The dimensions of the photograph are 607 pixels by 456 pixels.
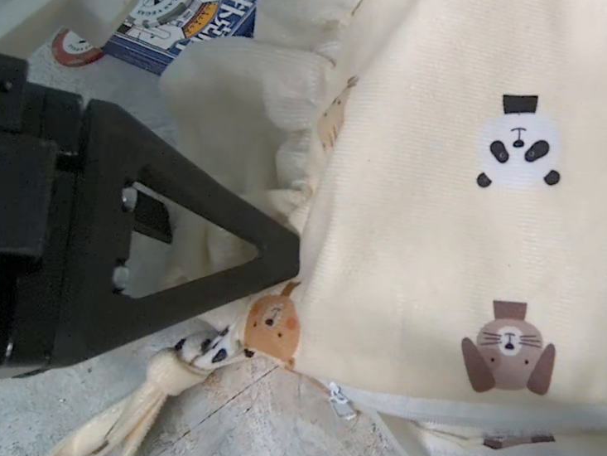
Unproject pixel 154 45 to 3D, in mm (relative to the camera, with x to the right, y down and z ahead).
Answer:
(-78, -95, 333)

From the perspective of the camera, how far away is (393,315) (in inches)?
7.14

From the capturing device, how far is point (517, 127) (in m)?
0.173

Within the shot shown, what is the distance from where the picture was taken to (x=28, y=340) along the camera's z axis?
159 millimetres

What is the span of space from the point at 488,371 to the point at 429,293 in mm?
29

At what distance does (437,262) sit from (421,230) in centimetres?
1.1

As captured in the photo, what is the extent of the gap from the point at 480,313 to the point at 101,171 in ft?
0.385

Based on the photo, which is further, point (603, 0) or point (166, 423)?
point (166, 423)

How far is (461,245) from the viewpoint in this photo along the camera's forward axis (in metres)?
0.176

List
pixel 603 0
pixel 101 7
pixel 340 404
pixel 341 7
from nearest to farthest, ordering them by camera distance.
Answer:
pixel 603 0, pixel 101 7, pixel 340 404, pixel 341 7

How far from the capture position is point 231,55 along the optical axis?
0.270 metres

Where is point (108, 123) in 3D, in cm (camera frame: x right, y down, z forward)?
(-5.3, -2.8, 17.7)

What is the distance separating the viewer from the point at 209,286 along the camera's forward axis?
188 mm

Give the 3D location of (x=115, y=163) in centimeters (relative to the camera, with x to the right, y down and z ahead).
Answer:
(-5.1, -1.8, 17.7)

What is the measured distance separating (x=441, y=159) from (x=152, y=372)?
0.131 m

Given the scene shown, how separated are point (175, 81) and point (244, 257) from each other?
11.0cm

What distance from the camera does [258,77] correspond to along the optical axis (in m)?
0.259

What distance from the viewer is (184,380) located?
229mm

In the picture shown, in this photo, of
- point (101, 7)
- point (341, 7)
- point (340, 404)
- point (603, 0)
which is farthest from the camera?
point (341, 7)

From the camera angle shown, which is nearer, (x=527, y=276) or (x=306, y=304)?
(x=527, y=276)

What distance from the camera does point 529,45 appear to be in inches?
6.83

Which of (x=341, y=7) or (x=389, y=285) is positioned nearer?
(x=389, y=285)

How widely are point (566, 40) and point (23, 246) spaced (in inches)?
6.45
